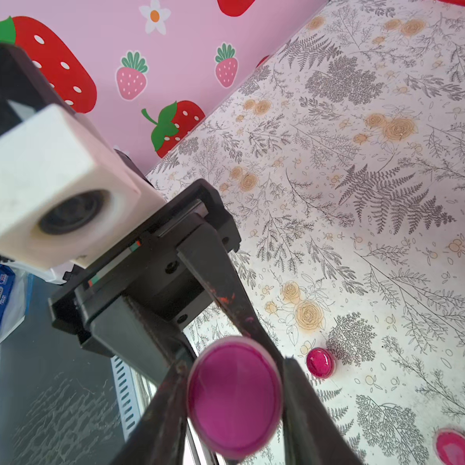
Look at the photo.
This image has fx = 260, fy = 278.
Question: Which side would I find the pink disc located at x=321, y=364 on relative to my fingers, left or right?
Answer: It's right for the pink disc located at x=321, y=364.

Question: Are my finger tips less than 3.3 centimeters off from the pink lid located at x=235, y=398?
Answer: Yes.

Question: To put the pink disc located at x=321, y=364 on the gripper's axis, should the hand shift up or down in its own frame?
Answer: Go down.

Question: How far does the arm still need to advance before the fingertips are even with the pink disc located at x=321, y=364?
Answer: Around 15.7 centimeters forward.

